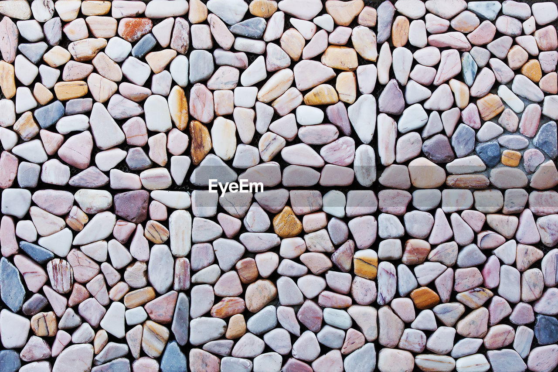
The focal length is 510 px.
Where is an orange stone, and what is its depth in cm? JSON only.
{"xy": [467, 181], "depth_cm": 82.8}
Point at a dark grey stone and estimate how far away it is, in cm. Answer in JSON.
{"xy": [250, 27], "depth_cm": 82.0}
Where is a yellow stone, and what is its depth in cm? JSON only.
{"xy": [178, 107], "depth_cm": 81.7}
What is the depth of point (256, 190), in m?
0.82
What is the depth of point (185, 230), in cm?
82.0
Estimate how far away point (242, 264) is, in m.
0.82
